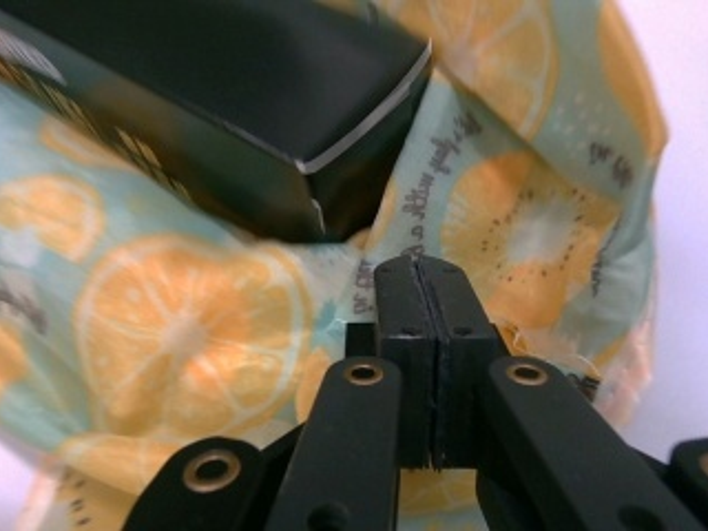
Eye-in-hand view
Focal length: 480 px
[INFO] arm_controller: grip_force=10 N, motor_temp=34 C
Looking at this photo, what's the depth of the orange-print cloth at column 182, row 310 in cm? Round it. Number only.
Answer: 10
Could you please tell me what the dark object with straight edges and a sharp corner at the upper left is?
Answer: It is a black box.
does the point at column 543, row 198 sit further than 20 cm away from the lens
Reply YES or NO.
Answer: NO
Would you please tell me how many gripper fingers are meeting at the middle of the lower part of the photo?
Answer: Two fingers.
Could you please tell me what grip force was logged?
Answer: The logged grip force was 10 N.
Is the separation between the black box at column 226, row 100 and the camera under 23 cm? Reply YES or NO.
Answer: YES
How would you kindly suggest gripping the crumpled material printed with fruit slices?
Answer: Gently pinch a loose fold.
